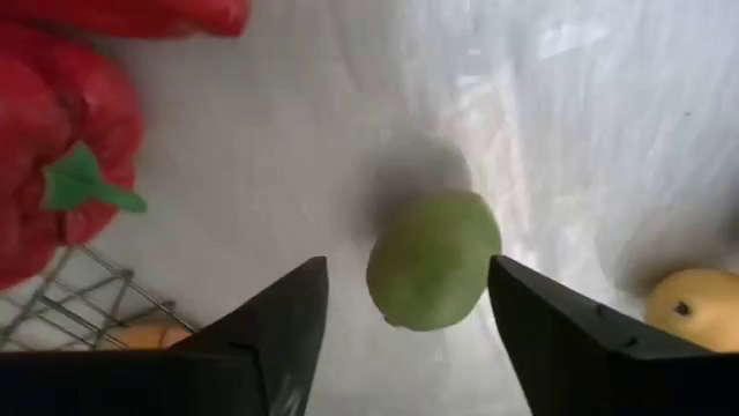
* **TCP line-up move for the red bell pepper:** 8.6 centimetres to the left, 4.1 centimetres up
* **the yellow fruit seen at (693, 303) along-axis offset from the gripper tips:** 5.3 centimetres
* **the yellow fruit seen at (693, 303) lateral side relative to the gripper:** Right
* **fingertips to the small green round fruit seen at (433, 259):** 2.2 centimetres
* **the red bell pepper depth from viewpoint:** 8.8 centimetres
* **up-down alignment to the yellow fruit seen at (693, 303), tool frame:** 4.7 centimetres down
